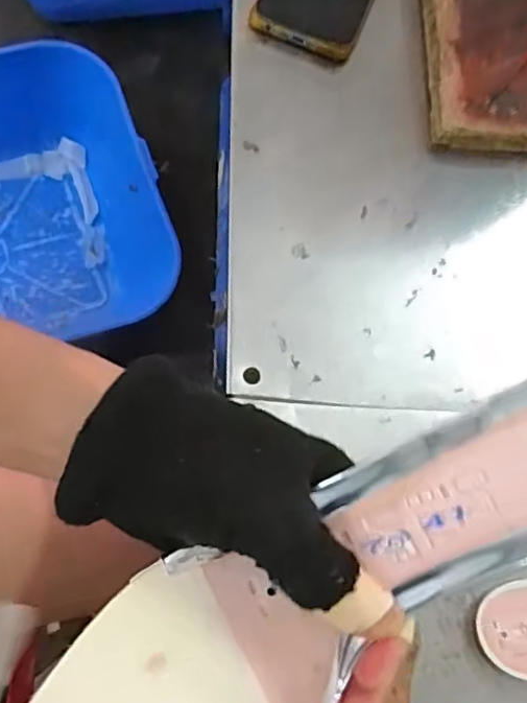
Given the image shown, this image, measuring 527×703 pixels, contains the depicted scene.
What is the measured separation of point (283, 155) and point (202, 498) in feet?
1.01

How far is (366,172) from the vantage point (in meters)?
0.46

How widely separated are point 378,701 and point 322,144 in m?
0.36

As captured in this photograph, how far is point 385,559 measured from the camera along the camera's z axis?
8.13 inches

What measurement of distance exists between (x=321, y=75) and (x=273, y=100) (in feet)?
0.14

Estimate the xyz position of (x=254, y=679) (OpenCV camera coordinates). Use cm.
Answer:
(-0.3, 10.8, 19.6)

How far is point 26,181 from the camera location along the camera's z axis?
1.16 metres

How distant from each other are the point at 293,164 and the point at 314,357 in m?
0.14

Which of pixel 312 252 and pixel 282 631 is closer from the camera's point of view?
pixel 282 631

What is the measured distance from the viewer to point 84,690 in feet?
0.59

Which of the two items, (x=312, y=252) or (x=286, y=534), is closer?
(x=286, y=534)

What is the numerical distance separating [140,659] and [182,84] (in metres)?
1.24

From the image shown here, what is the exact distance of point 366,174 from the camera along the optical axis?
1.498 feet

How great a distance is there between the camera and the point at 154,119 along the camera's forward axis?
1.25m

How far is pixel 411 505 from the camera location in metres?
0.21

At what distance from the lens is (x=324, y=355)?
0.40 metres

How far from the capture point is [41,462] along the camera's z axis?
226 mm

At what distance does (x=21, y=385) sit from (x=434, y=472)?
5.83 inches

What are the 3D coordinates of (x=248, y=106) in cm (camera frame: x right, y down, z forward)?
(-1.5, -16.0, 45.2)

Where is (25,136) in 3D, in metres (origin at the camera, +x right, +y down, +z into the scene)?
(-0.434, -0.377, 1.129)
